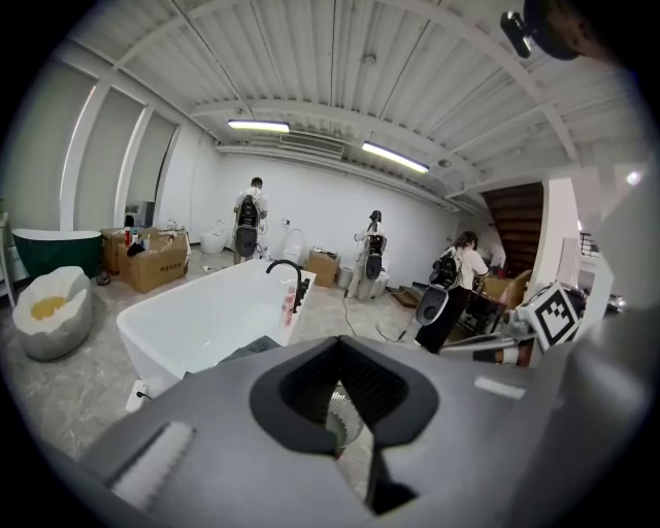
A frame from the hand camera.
I'd like the distance from the camera to the spot at (248,348). [metres] Number only. Answer: 0.43
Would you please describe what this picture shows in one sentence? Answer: A wide-angle view past a gripper shows a white-walled room with a white bathtub, cardboard boxes and three people wearing backpacks, seen mostly from behind.
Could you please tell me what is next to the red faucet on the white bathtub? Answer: The bathtub's faucet is black, not red.
I'm wondering how far the spot at (248,348) is from the surface at (409,151). [metres] Number only. Answer: 3.29
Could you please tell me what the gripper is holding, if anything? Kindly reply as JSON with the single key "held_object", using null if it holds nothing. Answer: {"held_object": null}
